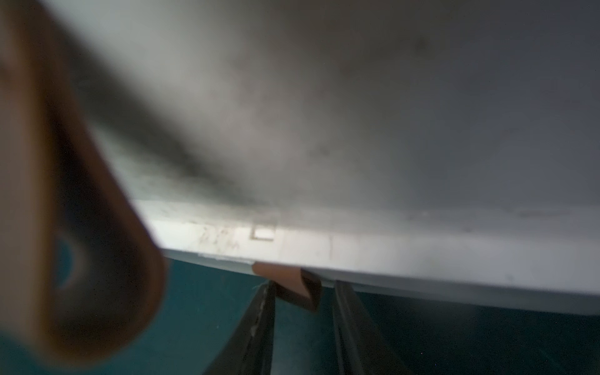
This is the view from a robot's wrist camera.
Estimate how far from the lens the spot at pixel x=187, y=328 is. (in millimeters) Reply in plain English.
The camera is separated from the spot at pixel x=187, y=328 by 132 millimeters.
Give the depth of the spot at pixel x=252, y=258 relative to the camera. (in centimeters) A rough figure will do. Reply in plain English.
In this image, the depth of the spot at pixel x=252, y=258 is roughly 9 centimeters.
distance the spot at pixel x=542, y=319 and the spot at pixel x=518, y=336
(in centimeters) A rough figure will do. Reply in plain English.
The Euclidean distance from the spot at pixel x=542, y=319 to the spot at pixel x=518, y=336 measures 1 centimeter.
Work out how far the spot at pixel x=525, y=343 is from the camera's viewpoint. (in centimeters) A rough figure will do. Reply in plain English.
Looking through the camera, the spot at pixel x=525, y=343 is about 9 centimeters away.
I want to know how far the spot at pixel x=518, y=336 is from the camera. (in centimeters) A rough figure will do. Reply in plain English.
The z-distance from the camera to the spot at pixel x=518, y=336 is 9 centimeters.
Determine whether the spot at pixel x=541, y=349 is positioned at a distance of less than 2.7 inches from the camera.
No.
